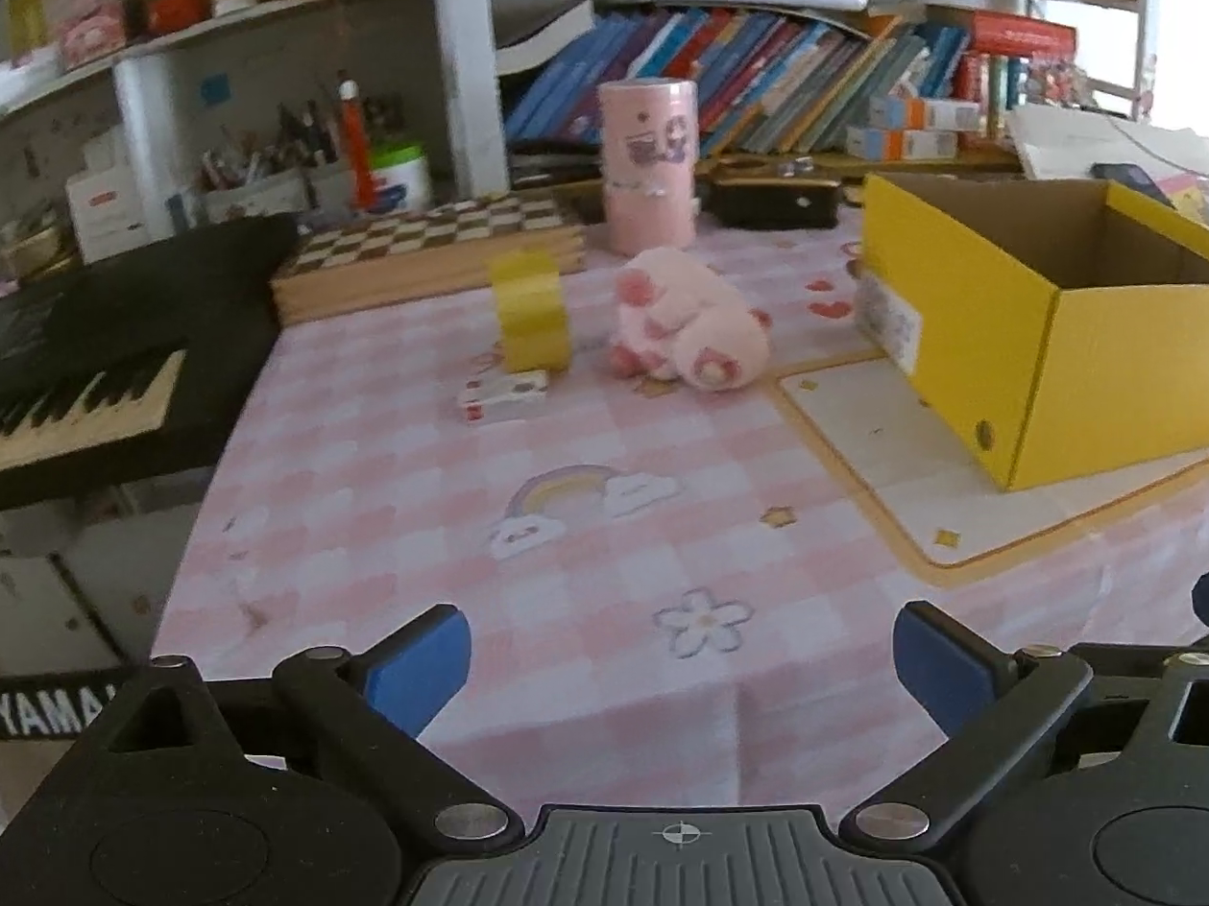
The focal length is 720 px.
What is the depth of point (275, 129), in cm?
77.8
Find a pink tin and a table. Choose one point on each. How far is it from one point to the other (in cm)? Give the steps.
Pink tin: at (649, 166), depth ≈ 61.1 cm
Table: at (587, 545), depth ≈ 34.0 cm
Gap in the image plane ≈ 29.4 cm
Depth gap = 61.1 - 34.0 = 27.1 cm
Total distance = √(gap in the image plane² + depth gap²) = √(29.4² + 27.1²) = 40.0 cm
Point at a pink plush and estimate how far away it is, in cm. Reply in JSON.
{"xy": [688, 329], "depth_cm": 42.7}
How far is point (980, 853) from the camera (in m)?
0.053
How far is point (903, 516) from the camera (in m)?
0.350
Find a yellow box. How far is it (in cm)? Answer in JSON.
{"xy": [1115, 353], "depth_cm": 31.9}
